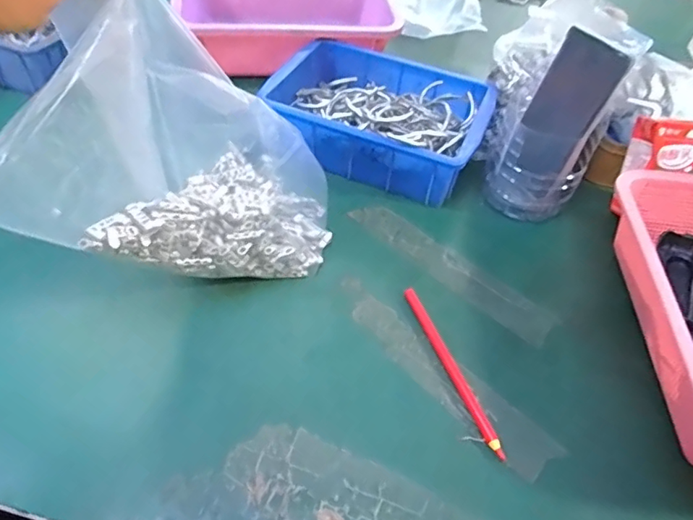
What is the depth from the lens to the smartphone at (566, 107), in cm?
52.1
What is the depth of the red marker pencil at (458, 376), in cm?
43.2
